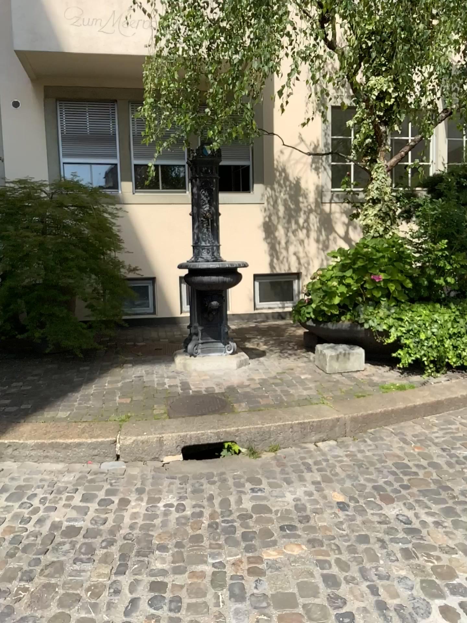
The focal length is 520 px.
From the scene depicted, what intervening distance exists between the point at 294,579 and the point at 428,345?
3.00m

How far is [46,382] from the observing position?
4605 mm

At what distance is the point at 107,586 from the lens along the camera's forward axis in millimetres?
2057

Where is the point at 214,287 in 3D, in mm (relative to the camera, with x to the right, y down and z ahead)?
(-183, -202, 4668)

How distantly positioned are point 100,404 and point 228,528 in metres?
2.00

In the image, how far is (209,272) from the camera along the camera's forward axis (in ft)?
15.1

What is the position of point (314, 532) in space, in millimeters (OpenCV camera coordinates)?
(368, 1036, 2416)

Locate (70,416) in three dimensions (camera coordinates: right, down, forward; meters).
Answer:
(-1.24, 0.80, 3.93)

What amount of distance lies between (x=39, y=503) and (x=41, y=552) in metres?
0.49

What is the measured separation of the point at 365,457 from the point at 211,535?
1290mm

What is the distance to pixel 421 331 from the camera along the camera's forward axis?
4.61 m

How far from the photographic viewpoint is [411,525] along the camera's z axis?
246 cm

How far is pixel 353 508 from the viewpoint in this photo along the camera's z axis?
2637mm

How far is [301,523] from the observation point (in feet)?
8.23

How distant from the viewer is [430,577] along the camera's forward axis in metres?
2.09

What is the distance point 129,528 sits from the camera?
2496 millimetres
